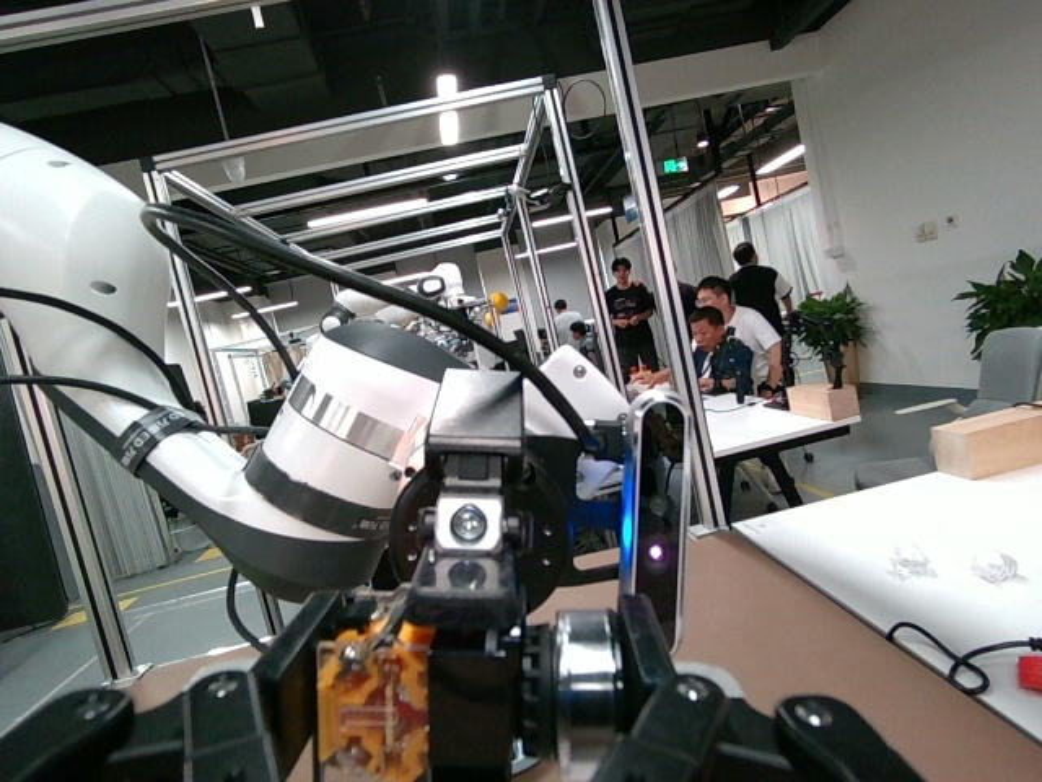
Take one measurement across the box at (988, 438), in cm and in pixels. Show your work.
Real size: about 11.6 cm
Edge pixels: (984, 415), (996, 473)
Apparent size = sqrt((996 - 984)^2 + (473 - 415)^2) = 59 px
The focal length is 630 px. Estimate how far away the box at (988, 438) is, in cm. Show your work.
Depth = focal length * real size / apparent size = 630 * 11.6 / 59 = 123.9 cm
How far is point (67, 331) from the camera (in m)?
0.37
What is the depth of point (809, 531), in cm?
115.2
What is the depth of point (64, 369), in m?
0.37
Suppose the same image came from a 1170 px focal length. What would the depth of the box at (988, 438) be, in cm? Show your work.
Depth = focal length * real size / apparent size = 1170 * 11.6 / 59 = 230.0 cm
